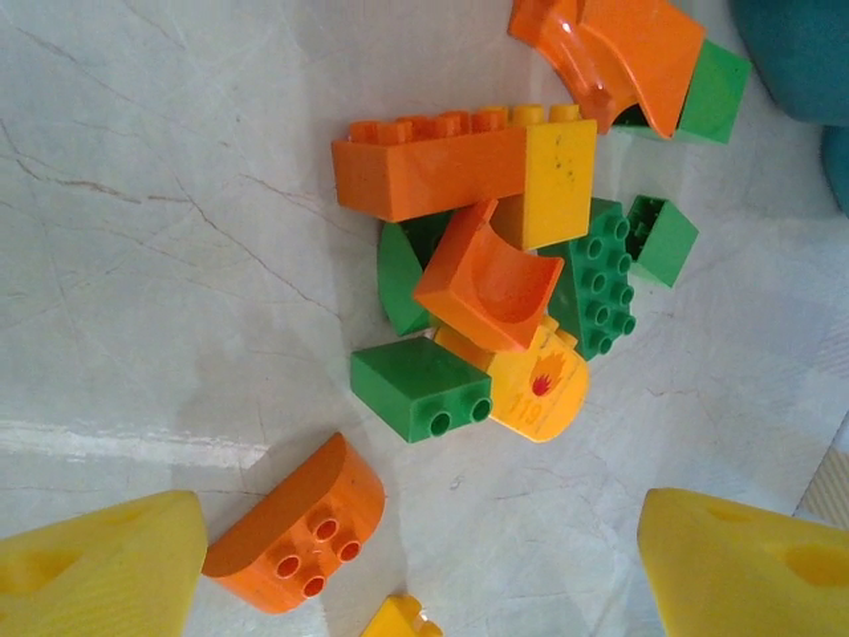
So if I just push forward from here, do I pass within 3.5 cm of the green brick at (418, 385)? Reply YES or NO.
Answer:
YES
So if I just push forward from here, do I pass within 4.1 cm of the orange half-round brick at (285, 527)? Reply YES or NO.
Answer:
NO
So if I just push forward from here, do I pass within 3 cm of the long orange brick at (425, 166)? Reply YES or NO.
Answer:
NO
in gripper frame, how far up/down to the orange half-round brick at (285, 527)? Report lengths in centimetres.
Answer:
Shift 6.0 cm down.
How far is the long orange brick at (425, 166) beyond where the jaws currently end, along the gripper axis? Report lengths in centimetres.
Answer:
The long orange brick at (425, 166): 7.2 cm.
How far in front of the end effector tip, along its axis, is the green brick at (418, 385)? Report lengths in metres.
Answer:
Looks like 0.068 m.
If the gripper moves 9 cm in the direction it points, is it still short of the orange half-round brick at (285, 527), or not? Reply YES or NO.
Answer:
NO
